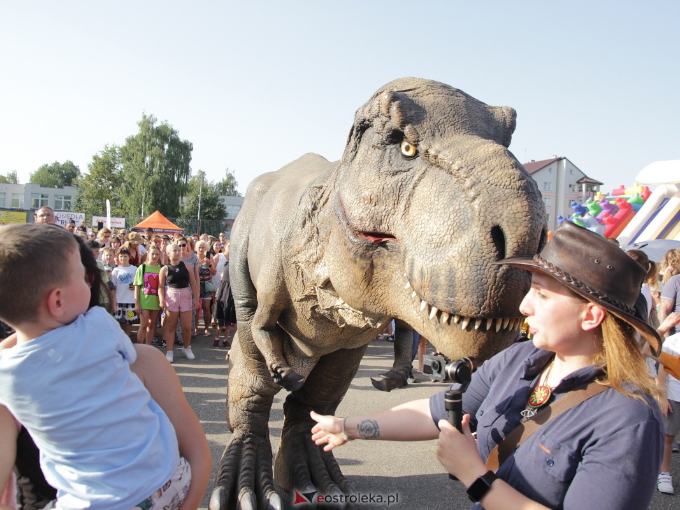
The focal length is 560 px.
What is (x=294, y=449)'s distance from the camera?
3482 mm

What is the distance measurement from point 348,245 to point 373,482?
7.03ft

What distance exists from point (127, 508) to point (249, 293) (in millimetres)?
1922

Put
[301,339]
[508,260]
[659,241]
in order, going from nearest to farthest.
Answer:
1. [508,260]
2. [301,339]
3. [659,241]

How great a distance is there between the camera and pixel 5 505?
126 centimetres

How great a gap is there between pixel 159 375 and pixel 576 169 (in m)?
55.1

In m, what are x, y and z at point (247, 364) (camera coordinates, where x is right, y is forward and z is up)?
(-0.54, 3.25, -0.64)

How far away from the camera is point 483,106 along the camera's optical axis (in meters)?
2.11

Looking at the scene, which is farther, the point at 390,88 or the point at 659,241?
the point at 659,241

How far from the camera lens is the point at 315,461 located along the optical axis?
11.2 ft

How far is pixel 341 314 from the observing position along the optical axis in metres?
2.45

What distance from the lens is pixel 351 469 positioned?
379 cm

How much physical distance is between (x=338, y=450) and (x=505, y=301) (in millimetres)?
2932

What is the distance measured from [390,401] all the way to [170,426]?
4598mm

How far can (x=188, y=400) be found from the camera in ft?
17.9

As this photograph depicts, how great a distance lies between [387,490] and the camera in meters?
3.48

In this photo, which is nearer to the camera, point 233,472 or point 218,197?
point 233,472

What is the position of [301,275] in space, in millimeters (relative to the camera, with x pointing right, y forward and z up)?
(-177, 2541, -94)

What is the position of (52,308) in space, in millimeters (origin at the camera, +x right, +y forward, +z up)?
(-643, 1254, -120)

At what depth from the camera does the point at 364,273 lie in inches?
79.9

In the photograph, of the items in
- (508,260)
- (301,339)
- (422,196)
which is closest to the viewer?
(508,260)

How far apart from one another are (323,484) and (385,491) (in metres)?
0.46

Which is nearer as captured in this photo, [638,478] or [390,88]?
[638,478]
